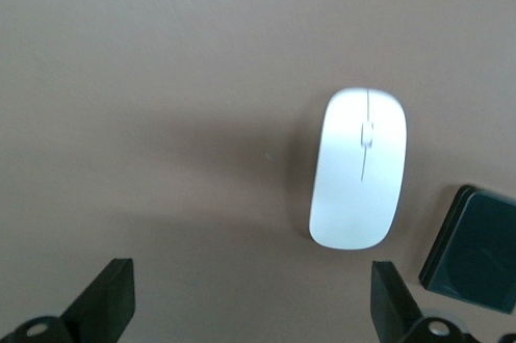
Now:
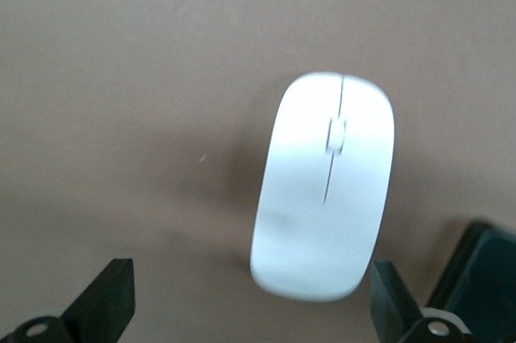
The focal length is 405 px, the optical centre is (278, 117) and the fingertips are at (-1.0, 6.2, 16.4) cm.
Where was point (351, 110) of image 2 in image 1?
[376, 115]
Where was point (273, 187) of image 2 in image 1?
[324, 174]
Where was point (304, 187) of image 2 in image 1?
[346, 171]
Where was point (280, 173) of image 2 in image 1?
[328, 163]
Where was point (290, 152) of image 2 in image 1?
[335, 147]
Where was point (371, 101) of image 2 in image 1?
[389, 107]
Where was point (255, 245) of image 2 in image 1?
[312, 216]
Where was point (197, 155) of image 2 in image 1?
[263, 154]
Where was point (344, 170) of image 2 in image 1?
[374, 158]
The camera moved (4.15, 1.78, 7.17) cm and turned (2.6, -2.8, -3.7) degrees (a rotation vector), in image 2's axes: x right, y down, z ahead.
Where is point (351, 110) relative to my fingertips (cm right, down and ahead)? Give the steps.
Match in image 1: (376, 115)
Lens distortion: small
With the camera's turn undone = (376, 115) rotated by (-2.6, 2.8, 3.7) degrees = (397, 141)
Shift in x = 397 - 351 = 46 px
Pixels from centre = 397 - 278 = 119 px
Depth = (focal length · move right - pixels from centre · move ahead) / shift = (405 · 4.15 - 119 · 7.17) / 46 = (1680.75 - 853.23) / 46 = 827.52 / 46 = 18.0 cm
Right of the camera = (x - centre x) · depth / focal length = (351 - 278) · 18.0 / 405 = 3.2 cm
Down from the camera = (y - centre y) · depth / focal length = (110 - 117) · 18.0 / 405 = -0.3 cm
Offset = (right, down, depth) - fingertips = (3.2, -0.3, 18.0) - (-1.0, 6.2, 16.4) = (4.2, -6.5, 1.6) cm
Between the fingers? no
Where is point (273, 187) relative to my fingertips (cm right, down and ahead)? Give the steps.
Match in image 1: (324, 174)
Lens distortion: small
With the camera's turn undone = (324, 174) rotated by (-2.6, 2.8, 3.7) degrees = (340, 197)
Shift in x = 340 - 273 = 67 px
Pixels from centre = 340 - 278 = 62 px
Depth = (focal length · move right - pixels from centre · move ahead) / shift = (405 · 4.15 - 62 · 7.17) / 67 = (1680.75 - 444.54) / 67 = 1236.21 / 67 = 18.5 cm
Right of the camera = (x - centre x) · depth / focal length = (273 - 278) · 18.5 / 405 = -0.2 cm
Down from the camera = (y - centre y) · depth / focal length = (187 - 117) · 18.5 / 405 = 3.2 cm
Offset = (right, down, depth) - fingertips = (-0.2, 3.2, 18.5) - (-1.0, 6.2, 16.4) = (0.8, -3.0, 2.1) cm
Between the fingers? no
